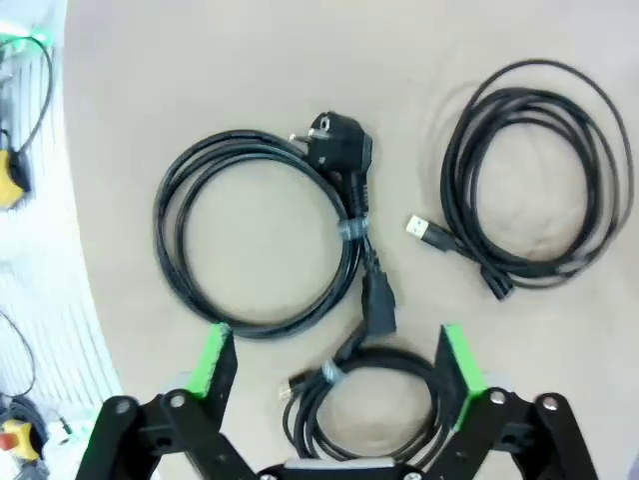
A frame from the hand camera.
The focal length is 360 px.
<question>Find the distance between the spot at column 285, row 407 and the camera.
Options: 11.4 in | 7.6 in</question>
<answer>11.4 in</answer>
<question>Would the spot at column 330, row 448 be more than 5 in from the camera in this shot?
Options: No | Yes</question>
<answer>Yes</answer>
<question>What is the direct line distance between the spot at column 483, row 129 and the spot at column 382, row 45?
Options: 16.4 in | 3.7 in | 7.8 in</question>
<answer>3.7 in</answer>
